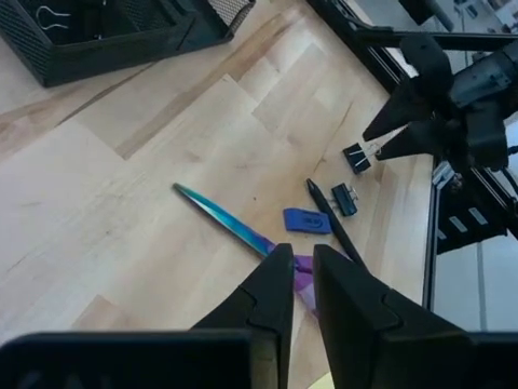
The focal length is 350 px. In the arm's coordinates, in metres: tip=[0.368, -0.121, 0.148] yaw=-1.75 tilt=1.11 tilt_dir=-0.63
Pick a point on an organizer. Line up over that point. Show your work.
Organizer: at (73, 54)
Spot straight below the gripper: (129, 333)
Error right in the image ≈ -0.083 m
Error up in the image ≈ 0.152 m
Image right, in the arm's axes = (cos(yaw), sin(yaw)) = (cos(-1.75), sin(-1.75)) = (-0.178, -0.984)
Image up, in the arm's axes = (-sin(yaw), cos(yaw)) = (0.984, -0.178)
Move = error right × image right + error up × image up = -0.083 × (-0.178, -0.984) + 0.152 × (0.984, -0.178) = (0.164, 0.055) m
New position = tip + move = (0.368, -0.121) + (0.164, 0.055) = (0.532, -0.066) m
Length of the move = √(0.164² + 0.055²) = 0.173 m
Lined up already (within 0.02 m)? 0.173 ≥ 0.02, so no
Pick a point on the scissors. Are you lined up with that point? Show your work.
Scissors: at (254, 239)
Spot straight below the gripper: (129, 333)
Error right in the image ≈ 0.078 m
Error up in the image ≈ 0.082 m
Image right, in the arm's axes = (cos(yaw), sin(yaw)) = (cos(-1.75), sin(-1.75)) = (-0.178, -0.984)
Image up, in the arm's axes = (-sin(yaw), cos(yaw)) = (0.984, -0.178)
Move = error right × image right + error up × image up = 0.078 × (-0.178, -0.984) + 0.082 × (0.984, -0.178) = (0.067, -0.091) m
New position = tip + move = (0.368, -0.121) + (0.067, -0.091) = (0.435, -0.212) m
Length of the move = √(0.067² + (-0.091)²) = 0.113 m
Lined up (within 0.02 m)? 0.113 ≥ 0.02, so no
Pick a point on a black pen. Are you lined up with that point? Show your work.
Black pen: at (321, 201)
Spot straight below the gripper: (129, 333)
Error right in the image ≈ 0.150 m
Error up in the image ≈ 0.143 m
Image right, in the arm's axes = (cos(yaw), sin(yaw)) = (cos(-1.75), sin(-1.75)) = (-0.178, -0.984)
Image up, in the arm's axes = (-sin(yaw), cos(yaw)) = (0.984, -0.178)
Move = error right × image right + error up × image up = 0.150 × (-0.178, -0.984) + 0.143 × (0.984, -0.178) = (0.114, -0.173) m
New position = tip + move = (0.368, -0.121) + (0.114, -0.173) = (0.482, -0.294) m
Length of the move = √(0.114² + (-0.173)²) = 0.207 m
Lined up (within 0.02 m)? 0.207 ≥ 0.02, so no
